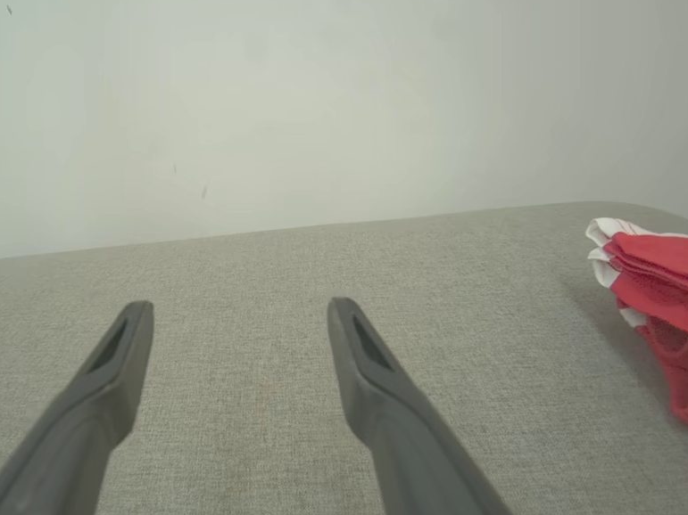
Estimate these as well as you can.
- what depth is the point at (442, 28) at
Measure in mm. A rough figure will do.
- 536mm
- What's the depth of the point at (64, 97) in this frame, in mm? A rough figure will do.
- 506mm
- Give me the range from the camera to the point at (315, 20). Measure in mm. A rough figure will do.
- 515mm
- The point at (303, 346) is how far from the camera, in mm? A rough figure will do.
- 263mm
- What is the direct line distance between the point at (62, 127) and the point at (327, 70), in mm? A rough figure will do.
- 341mm
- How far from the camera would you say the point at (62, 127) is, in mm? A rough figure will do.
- 518mm
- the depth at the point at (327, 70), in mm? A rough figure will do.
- 538mm
